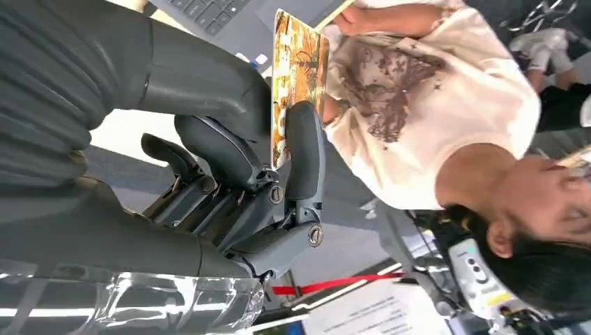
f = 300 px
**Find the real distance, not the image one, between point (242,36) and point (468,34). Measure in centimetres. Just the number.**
51.6

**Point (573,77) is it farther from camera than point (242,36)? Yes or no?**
Yes

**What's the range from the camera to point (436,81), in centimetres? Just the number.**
65.3

